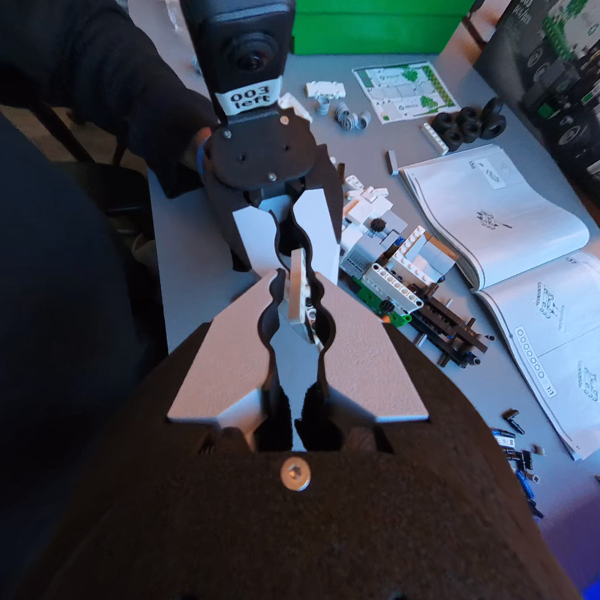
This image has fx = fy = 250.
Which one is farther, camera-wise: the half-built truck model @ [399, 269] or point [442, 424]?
half-built truck model @ [399, 269]
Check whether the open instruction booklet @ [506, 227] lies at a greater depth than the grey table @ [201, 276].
Yes.
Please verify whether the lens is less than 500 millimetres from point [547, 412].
Yes.
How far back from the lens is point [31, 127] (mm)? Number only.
1112
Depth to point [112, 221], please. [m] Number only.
0.975
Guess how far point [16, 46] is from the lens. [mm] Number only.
219
